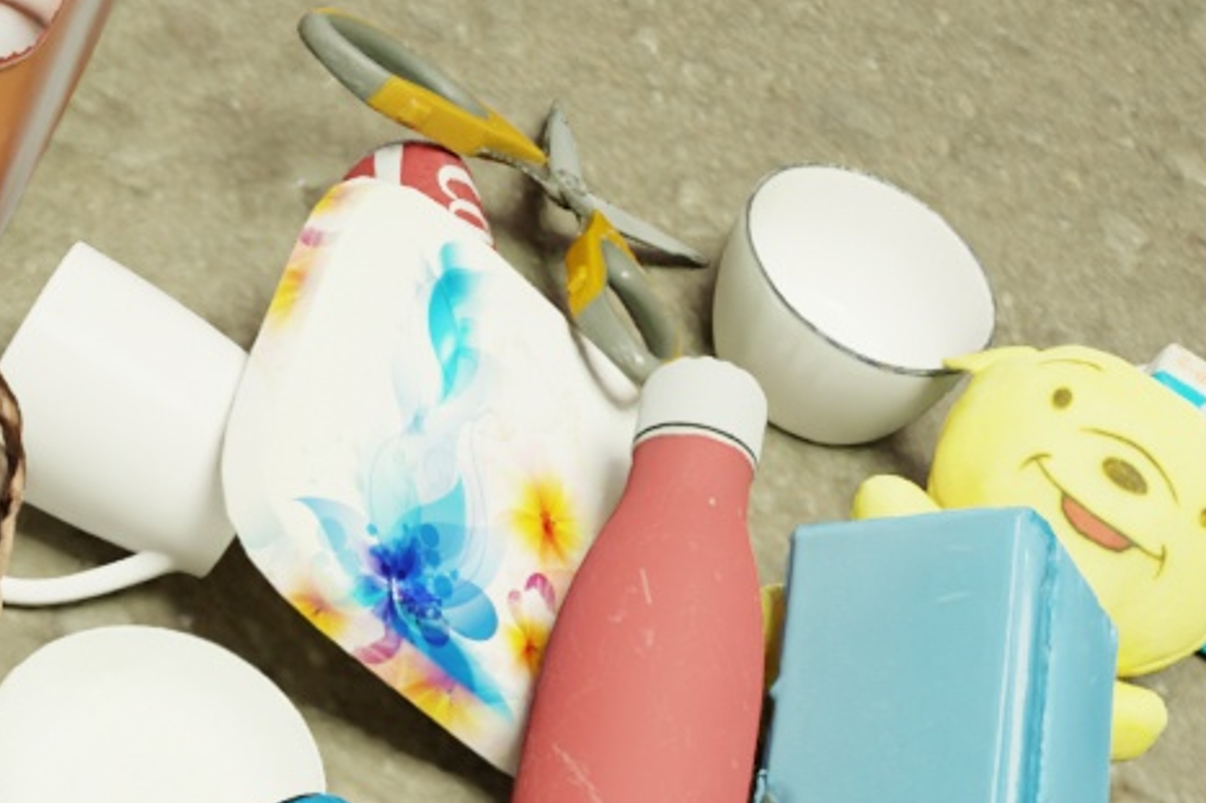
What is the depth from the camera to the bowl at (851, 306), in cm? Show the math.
Edges: (710, 308), (994, 308)
Real span parallel to the image plane: about 11.5 cm
Span in the image = 994 - 710 = 284 px
Focal length: about 2370 px
Distance = focal length * real span / span in the image = 2370 * 11.5 / 284 = 96.0 cm
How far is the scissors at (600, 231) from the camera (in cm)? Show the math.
Edges: (330, 10), (665, 363)
Real span parallel to the image plane: about 18.6 cm
Span in the image = sqrt((665 - 330)^2 + (363 - 10)^2) = 487 px
Distance = focal length * real span / span in the image = 2370 * 18.6 / 487 = 90.5 cm
